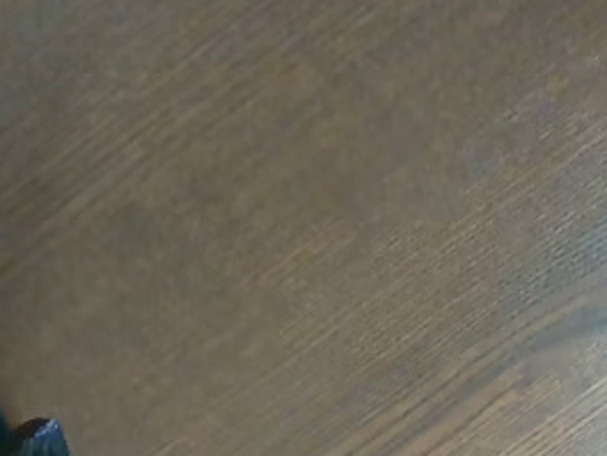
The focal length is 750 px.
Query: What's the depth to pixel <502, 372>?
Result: 31 cm
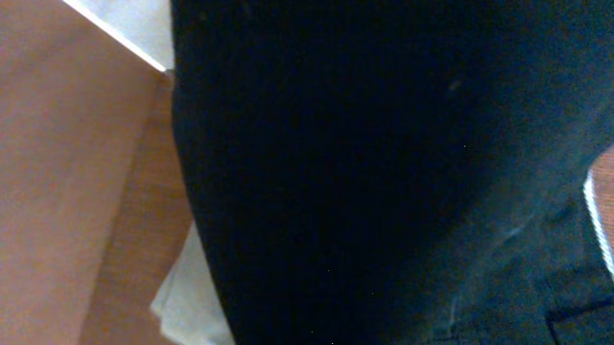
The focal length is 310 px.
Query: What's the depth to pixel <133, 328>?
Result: 32 cm
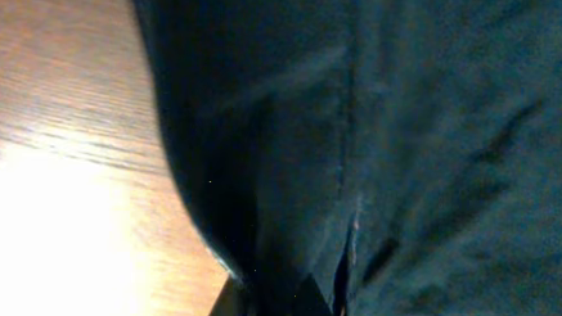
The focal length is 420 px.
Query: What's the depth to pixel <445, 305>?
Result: 28 cm
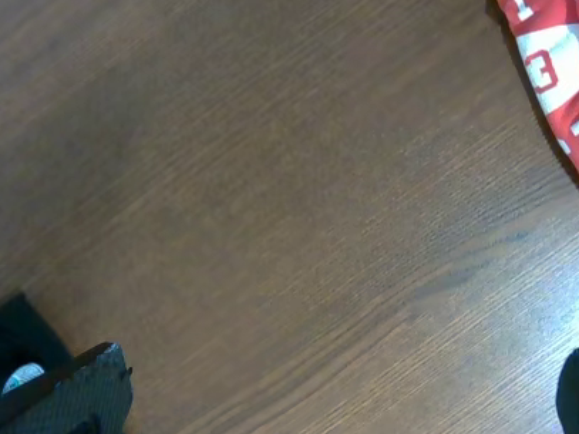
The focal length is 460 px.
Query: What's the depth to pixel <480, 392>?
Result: 30 cm
